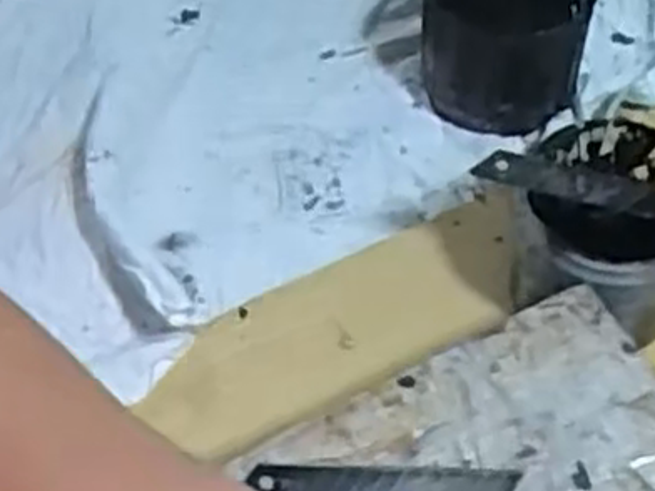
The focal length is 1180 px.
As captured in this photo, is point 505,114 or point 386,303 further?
point 505,114

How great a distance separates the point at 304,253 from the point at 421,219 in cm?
6.2

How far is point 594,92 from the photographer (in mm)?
653

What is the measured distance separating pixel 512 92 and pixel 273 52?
14.0 centimetres

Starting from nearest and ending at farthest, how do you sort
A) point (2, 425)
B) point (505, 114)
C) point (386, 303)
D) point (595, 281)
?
point (2, 425)
point (595, 281)
point (386, 303)
point (505, 114)

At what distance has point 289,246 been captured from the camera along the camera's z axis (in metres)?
0.600

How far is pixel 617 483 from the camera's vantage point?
42.5 centimetres

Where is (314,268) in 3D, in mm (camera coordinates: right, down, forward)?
(-6, 11, 587)

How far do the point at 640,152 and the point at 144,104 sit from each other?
0.270 metres

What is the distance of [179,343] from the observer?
0.544m

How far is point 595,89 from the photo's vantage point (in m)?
0.653

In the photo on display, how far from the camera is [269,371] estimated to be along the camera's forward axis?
54.8 centimetres

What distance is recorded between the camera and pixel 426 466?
43.0 centimetres

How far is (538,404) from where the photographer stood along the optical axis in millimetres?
441

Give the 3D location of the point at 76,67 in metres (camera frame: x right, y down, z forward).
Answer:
(-0.140, -0.099, 0.659)

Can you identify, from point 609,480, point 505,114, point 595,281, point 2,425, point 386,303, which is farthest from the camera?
point 505,114

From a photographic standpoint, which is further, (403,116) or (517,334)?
(403,116)

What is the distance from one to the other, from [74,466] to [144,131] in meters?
0.379

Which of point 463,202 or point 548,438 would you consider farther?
point 463,202

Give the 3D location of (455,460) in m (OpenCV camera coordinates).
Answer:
(0.047, 0.079, 0.430)

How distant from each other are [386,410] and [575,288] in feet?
0.319

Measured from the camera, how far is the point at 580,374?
0.449 m

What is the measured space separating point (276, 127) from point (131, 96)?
0.083 metres
